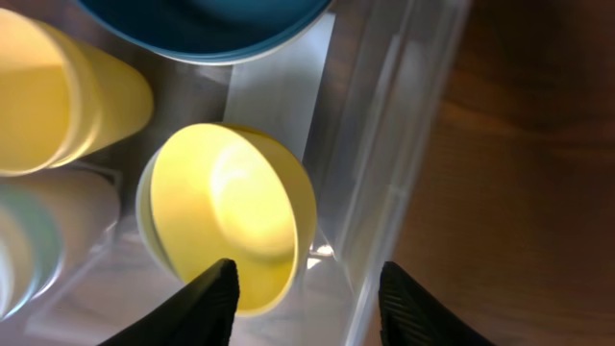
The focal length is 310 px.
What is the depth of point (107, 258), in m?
0.28
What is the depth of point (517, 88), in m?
0.27
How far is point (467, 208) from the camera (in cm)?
28.3
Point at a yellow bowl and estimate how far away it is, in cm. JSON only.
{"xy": [233, 201], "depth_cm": 24.2}
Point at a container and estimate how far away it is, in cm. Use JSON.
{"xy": [396, 35], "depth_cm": 25.5}
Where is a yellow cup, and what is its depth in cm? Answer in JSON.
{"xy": [78, 102], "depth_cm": 15.2}
